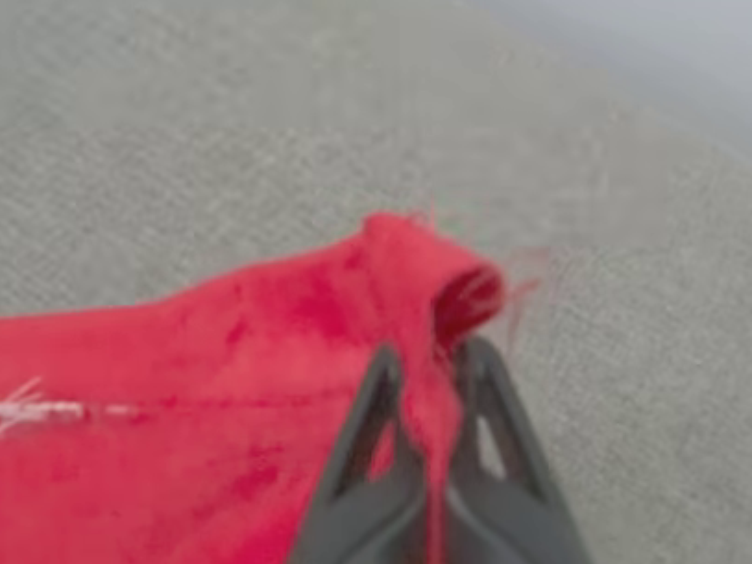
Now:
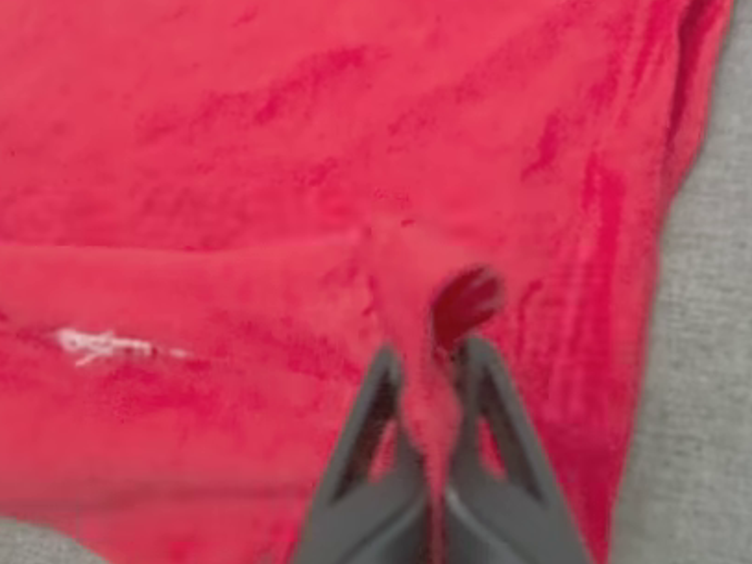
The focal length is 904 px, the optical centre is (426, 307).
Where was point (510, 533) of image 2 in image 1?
on the gripper
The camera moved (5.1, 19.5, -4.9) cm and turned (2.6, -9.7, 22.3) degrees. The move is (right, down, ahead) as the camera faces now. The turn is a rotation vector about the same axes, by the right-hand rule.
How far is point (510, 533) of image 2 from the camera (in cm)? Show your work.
Same point in image 1: it moves with the camera, so can't triangulate
Depth ≈ 7.8 cm
